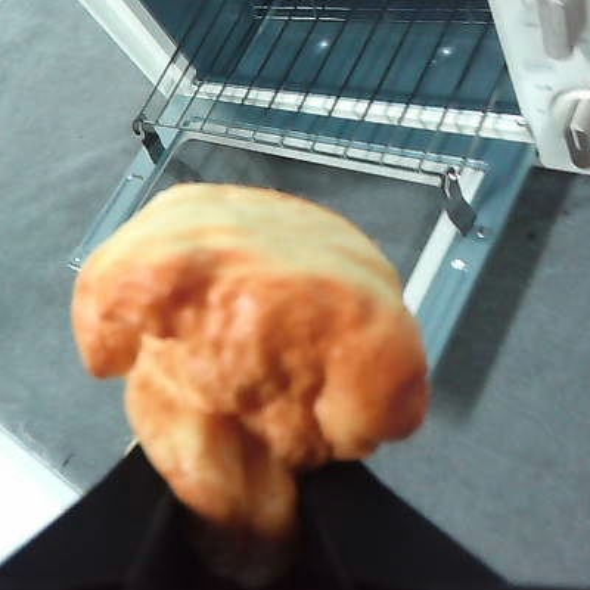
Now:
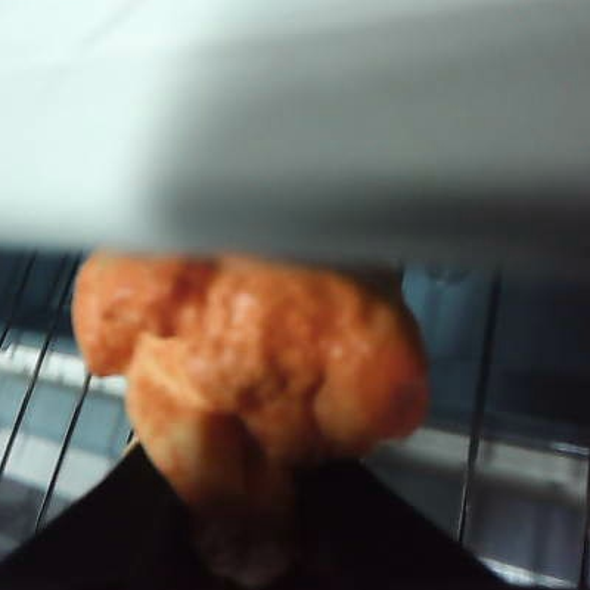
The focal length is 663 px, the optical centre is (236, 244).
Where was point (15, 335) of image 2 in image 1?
[208, 79]
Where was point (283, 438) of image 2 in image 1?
moved
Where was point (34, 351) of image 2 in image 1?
[220, 87]
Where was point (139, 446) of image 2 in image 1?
on the gripper
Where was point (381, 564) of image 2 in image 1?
on the gripper
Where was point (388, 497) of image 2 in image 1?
on the gripper
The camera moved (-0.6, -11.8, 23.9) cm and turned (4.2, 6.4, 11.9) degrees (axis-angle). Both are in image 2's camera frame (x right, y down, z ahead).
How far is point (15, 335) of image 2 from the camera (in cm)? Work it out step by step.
Same point in image 1: (208, 79)
Lens distortion: small
Without the rotation = (208, 79) rotated by (-4.2, -6.4, -11.9) degrees = (106, 145)
Parallax in y = 145 − 335 = -190 px
Pixels from centre = 145 − 244 = -99 px
Depth = (focal length × move down − pixels from centre × move ahead) / parallax = (663 × (-11.8) − (-99) × 23.9) / (-190) = (-7823.4 − (-2366.1)) / (-190) = -5457.3 / (-190) = 28.7 cm
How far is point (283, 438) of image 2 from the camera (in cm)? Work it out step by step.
Same point in image 1: it moved, so can't triangulate
Depth ≈ 8.1 cm
